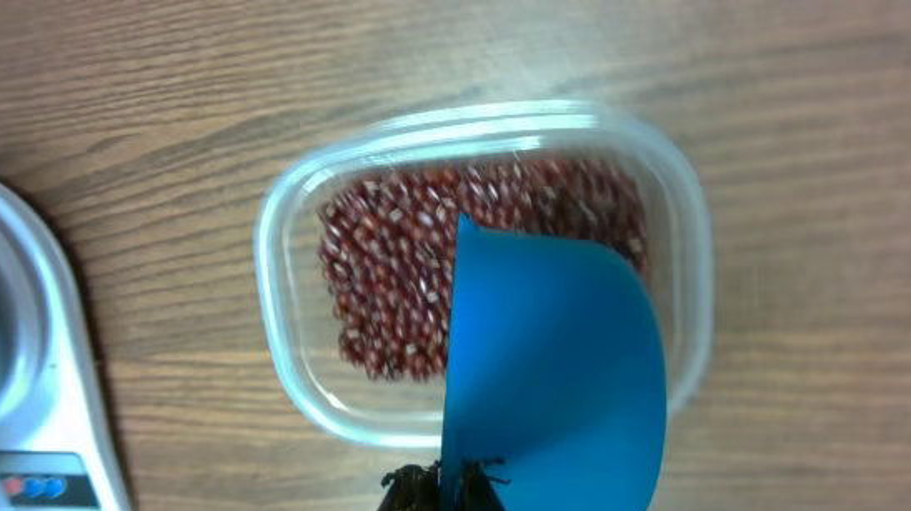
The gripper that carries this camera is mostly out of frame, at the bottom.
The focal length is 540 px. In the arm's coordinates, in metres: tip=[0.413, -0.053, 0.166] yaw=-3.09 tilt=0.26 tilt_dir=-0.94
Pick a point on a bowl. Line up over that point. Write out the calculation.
Bowl: at (377, 425)
Where the gripper would land: (508, 296)
Error right in the image ≈ -0.046 m
Error up in the image ≈ -0.039 m
Image right, in the arm's axes = (cos(yaw), sin(yaw)) = (cos(-3.09), sin(-3.09)) = (-0.999, -0.052)
Image up, in the arm's axes = (-sin(yaw), cos(yaw)) = (0.052, -0.999)
Move = error right * image right + error up * image up = -0.046 * (-0.999, -0.052) + (-0.039) * (0.052, -0.999) = (0.044, 0.041) m
Goal = tip + move = (0.413, -0.053) + (0.044, 0.041) = (0.457, -0.012) m
Distance to move = sqrt(0.044^2 + 0.041^2) = 0.060 m
Lined up before the move (within 0.02 m)? 0.060 >= 0.02, so no
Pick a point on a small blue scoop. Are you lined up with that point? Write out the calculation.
Small blue scoop: at (553, 377)
Where the gripper would land: (508, 296)
Error right in the image ≈ 0.016 m
Error up in the image ≈ 0.018 m (measured parallel to the ground, though from here the point appears below the landing spot)
Image right, in the arm's axes = (cos(yaw), sin(yaw)) = (cos(-3.09), sin(-3.09)) = (-0.999, -0.052)
Image up, in the arm's axes = (-sin(yaw), cos(yaw)) = (0.052, -0.999)
Move = error right * image right + error up * image up = 0.016 * (-0.999, -0.052) + 0.018 * (0.052, -0.999) = (-0.015, -0.019) m
Goal = tip + move = (0.413, -0.053) + (-0.015, -0.019) = (0.398, -0.072) m
Distance to move = sqrt((-0.015)^2 + (-0.019)^2) = 0.024 m
Lined up (within 0.02 m)? 0.024 >= 0.02, so no
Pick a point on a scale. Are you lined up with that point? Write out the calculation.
Scale: at (29, 481)
Where the gripper would land: (508, 296)
Error right in the image ≈ -0.276 m
Error up in the image ≈ -0.119 m
Image right, in the arm's axes = (cos(yaw), sin(yaw)) = (cos(-3.09), sin(-3.09)) = (-0.999, -0.052)
Image up, in the arm's axes = (-sin(yaw), cos(yaw)) = (0.052, -0.999)
Move = error right * image right + error up * image up = -0.276 * (-0.999, -0.052) + (-0.119) * (0.052, -0.999) = (0.270, 0.133) m
Goal = tip + move = (0.413, -0.053) + (0.270, 0.133) = (0.683, 0.080) m
Distance to move = sqrt(0.270^2 + 0.133^2) = 0.301 m
Lined up (within 0.02 m)? 0.301 >= 0.02, so no
